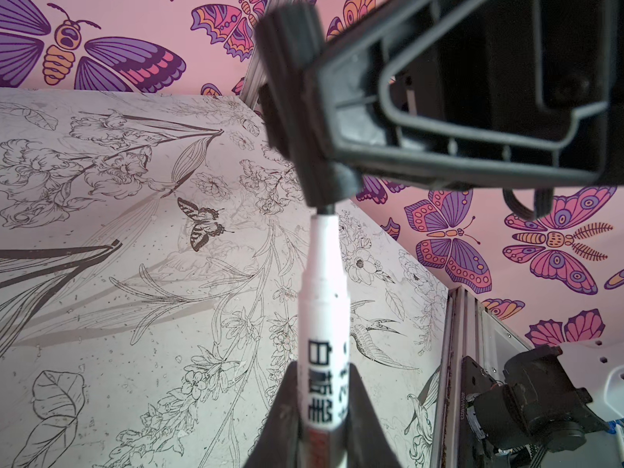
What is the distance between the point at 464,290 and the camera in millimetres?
627

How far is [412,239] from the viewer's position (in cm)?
66.0

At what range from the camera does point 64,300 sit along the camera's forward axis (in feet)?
0.807

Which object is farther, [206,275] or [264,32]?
[206,275]

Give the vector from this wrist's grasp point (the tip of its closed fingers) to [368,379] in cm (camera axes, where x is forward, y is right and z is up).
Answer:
(25.3, 7.3, -13.0)

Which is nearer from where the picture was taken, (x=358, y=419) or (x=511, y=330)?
(x=358, y=419)

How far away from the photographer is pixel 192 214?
0.379 metres

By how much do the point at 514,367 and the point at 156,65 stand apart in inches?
29.14

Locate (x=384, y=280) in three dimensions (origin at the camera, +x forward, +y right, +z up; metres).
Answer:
(0.504, 0.140, -0.083)

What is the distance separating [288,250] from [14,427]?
0.307 m

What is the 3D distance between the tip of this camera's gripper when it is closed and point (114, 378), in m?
0.224

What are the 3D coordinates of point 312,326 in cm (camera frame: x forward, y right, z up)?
(6.4, 0.0, -2.1)

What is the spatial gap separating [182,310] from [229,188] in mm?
223

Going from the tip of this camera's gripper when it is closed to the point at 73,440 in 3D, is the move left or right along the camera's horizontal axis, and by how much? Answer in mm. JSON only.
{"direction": "left", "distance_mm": 173}

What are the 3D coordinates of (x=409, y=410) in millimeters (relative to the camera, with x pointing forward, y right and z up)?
(348, 130, -219)

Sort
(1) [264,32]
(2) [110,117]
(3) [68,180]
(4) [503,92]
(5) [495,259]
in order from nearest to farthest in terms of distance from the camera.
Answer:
(1) [264,32]
(4) [503,92]
(3) [68,180]
(2) [110,117]
(5) [495,259]

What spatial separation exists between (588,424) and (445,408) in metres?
0.153

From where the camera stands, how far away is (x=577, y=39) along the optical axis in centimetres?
6.1

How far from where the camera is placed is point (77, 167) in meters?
0.338

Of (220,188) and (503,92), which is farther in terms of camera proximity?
(220,188)

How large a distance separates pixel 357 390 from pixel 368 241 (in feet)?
1.642

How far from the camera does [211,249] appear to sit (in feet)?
1.174

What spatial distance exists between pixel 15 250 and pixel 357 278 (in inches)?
16.49

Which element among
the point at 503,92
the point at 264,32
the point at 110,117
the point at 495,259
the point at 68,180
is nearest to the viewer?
the point at 264,32

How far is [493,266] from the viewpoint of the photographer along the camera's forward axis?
591 millimetres

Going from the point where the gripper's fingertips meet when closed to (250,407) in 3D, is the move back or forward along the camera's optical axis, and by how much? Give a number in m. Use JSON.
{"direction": "forward", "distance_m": 0.168}

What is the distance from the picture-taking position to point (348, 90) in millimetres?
48
